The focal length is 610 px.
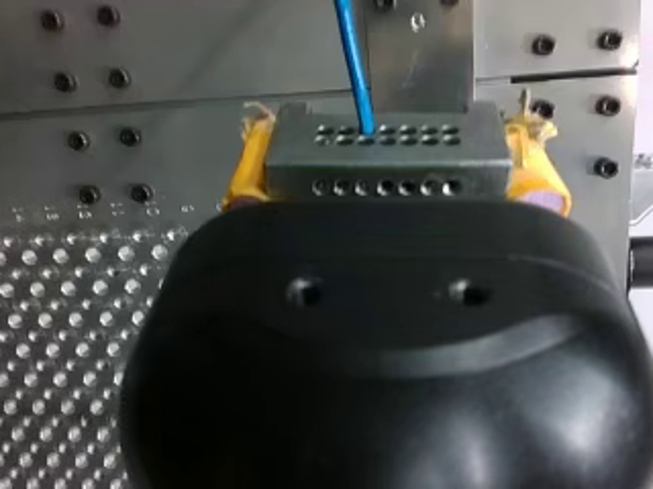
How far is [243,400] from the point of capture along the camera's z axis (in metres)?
0.071

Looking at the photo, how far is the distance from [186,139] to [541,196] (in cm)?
24.7

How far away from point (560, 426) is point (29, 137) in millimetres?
346

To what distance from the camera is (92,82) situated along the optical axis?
33.2cm

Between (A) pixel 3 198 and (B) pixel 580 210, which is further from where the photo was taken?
(A) pixel 3 198

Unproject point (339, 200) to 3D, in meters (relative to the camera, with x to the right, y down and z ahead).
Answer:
(0.002, -0.007, 0.094)

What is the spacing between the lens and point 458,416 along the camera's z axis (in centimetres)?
6.6

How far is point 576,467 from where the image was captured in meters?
0.068

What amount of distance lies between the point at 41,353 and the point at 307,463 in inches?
14.50

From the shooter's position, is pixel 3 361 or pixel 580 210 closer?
pixel 580 210

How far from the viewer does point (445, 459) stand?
6.5 cm

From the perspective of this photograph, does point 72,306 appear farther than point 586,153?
Yes

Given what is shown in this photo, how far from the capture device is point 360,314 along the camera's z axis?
0.242ft

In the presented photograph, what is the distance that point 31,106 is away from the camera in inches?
13.47

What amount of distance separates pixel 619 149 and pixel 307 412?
0.276 m

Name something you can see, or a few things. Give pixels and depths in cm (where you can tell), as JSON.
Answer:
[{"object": "blue cable", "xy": [354, 62]}, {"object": "grey connector", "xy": [392, 174], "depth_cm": 11.9}]

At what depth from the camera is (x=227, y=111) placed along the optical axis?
1.061ft

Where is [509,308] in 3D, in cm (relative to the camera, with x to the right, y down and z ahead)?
(2.2, 0.8, 7.3)
